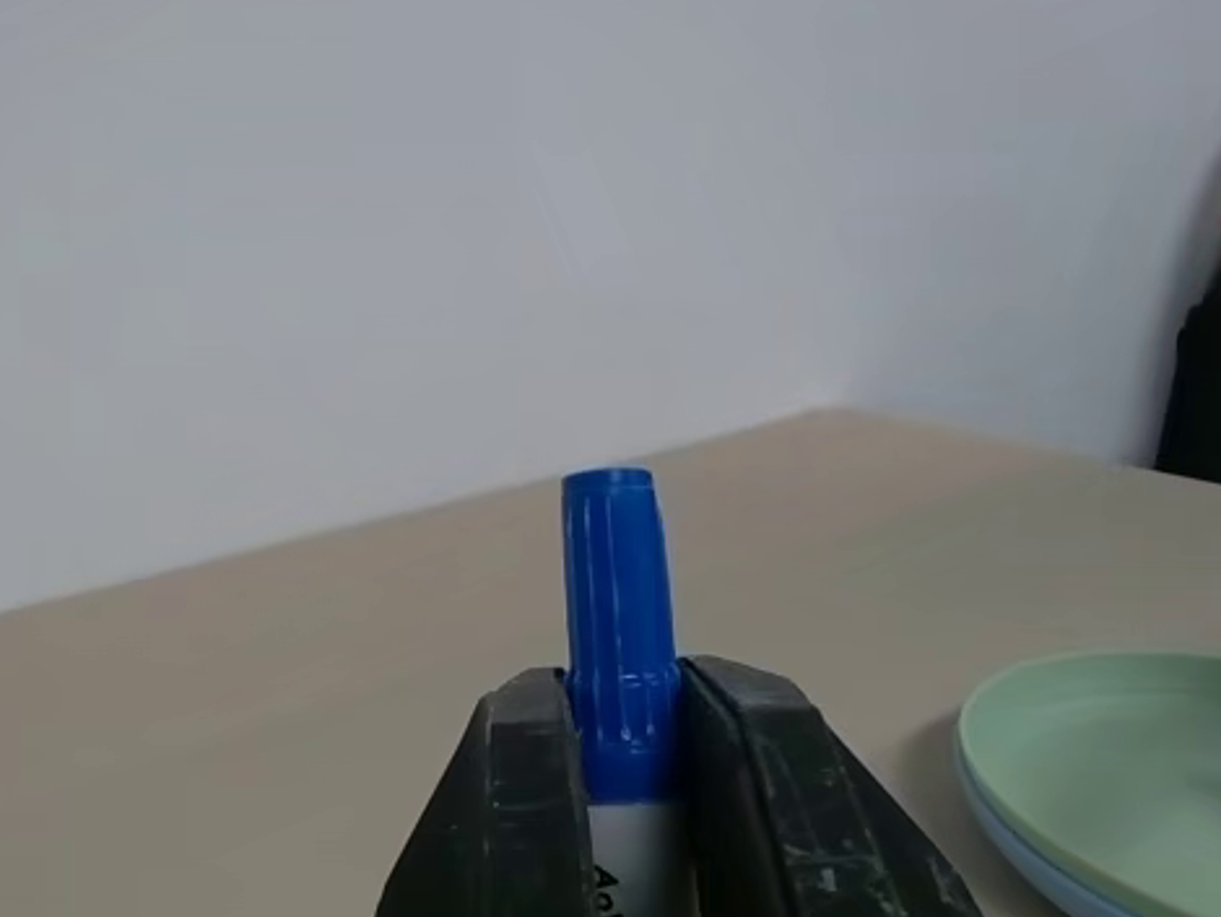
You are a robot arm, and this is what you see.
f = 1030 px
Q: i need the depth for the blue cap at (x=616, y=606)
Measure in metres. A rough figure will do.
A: 0.10 metres
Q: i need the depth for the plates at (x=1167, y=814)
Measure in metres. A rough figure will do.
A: 0.34 metres
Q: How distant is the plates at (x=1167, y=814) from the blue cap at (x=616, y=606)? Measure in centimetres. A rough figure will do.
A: 32 centimetres
